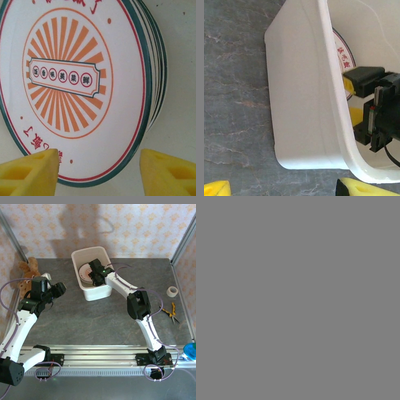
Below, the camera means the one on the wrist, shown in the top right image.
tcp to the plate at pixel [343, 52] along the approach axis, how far Still 40.5cm.
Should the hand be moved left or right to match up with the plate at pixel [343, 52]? The plate at pixel [343, 52]? right.
